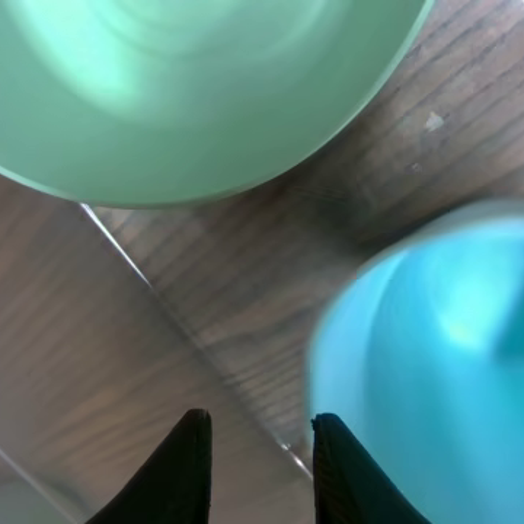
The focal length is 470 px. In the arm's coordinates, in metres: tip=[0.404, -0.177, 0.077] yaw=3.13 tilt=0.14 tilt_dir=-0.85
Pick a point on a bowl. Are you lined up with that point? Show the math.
Bowl: pixel (133, 102)
Where the gripper would land: (283, 275)
Gap right in the image ≈ -0.043 m
Gap up in the image ≈ 0.061 m
Image right, in the arm's axes = (cos(yaw), sin(yaw)) = (cos(3.13), sin(3.13)) = (-1.000, 0.012)
Image up, in the arm's axes = (-sin(yaw), cos(yaw)) = (-0.012, -1.000)
Move = gap right × image right + gap up × image up = -0.043 × (-1.000, 0.012) + 0.061 × (-0.012, -1.000) = (0.042, -0.062) m
Goal = tip + move = (0.404, -0.177) + (0.042, -0.062) = (0.446, -0.239) m
Length of the move = √(0.042² + (-0.062)²) = 0.075 m
Lined up (within 0.02 m)? 0.075 ≥ 0.02, so no
